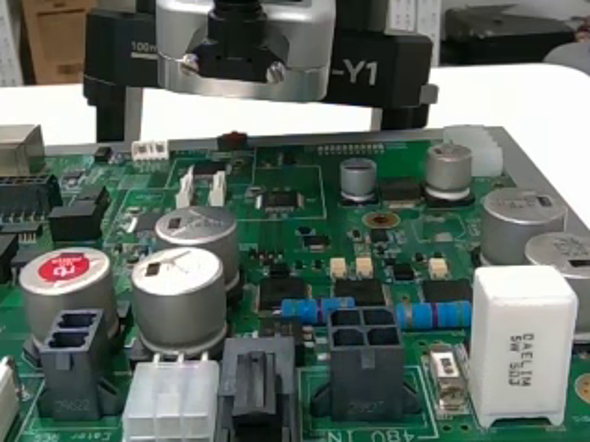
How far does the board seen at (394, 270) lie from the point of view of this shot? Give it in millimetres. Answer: about 174 millimetres
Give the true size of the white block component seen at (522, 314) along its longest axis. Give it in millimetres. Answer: about 25 millimetres
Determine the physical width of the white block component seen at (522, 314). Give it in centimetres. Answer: about 1.6 centimetres
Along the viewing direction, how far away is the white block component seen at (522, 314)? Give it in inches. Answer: about 4.5 inches
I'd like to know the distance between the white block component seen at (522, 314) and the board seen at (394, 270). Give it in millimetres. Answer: about 61 millimetres
